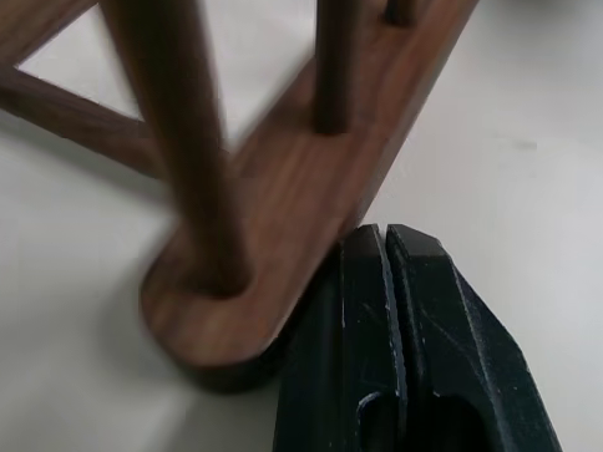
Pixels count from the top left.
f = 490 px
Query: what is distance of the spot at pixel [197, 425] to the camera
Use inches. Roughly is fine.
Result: approx. 3 inches
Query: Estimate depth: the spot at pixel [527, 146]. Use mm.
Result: approx. 120 millimetres
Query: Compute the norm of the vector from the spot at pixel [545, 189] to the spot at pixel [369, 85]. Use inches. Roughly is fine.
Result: approx. 2 inches
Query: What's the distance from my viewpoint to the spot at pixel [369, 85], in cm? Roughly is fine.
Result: approx. 11 centimetres
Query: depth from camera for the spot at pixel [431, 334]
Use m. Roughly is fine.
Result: approx. 0.06 metres
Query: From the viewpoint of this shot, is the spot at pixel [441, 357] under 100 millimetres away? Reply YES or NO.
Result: YES
